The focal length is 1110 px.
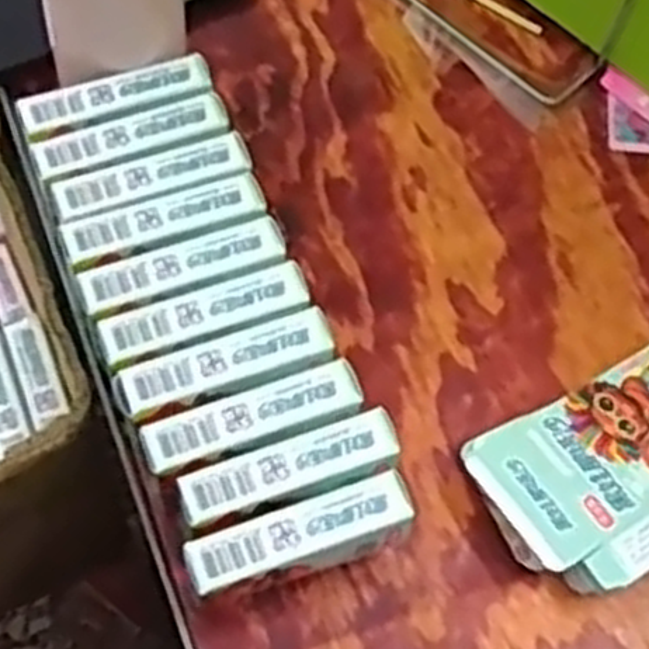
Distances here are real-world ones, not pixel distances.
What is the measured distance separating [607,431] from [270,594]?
0.569 ft

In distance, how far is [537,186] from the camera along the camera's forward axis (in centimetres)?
60.6

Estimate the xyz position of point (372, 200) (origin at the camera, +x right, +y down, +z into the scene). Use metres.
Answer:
(0.026, -0.067, 0.596)

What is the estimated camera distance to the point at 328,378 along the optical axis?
0.480 m

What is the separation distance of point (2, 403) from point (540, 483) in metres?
0.281

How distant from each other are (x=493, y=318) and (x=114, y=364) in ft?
0.660

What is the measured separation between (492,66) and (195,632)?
0.356 meters

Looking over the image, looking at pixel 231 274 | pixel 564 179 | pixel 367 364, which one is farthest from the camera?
pixel 564 179

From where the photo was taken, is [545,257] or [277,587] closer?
[277,587]

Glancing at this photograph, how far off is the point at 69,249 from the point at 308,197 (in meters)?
0.147

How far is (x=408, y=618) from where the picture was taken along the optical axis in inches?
19.76

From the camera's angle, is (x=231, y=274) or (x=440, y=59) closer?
(x=231, y=274)

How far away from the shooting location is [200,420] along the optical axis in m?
0.468

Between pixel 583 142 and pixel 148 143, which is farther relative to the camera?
pixel 583 142

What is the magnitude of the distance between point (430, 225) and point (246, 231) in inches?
4.96

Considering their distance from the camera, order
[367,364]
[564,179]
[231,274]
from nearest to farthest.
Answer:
[231,274], [367,364], [564,179]

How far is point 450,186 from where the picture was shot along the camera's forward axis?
60.3cm

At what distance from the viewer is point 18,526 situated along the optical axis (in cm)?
57.0

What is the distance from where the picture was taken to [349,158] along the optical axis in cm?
60.6

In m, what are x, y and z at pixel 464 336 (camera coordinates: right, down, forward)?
(0.071, 0.006, 0.565)

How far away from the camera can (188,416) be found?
0.469 m

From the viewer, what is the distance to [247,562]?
0.444 meters

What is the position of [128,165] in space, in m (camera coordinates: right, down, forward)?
(-0.093, -0.075, 0.521)
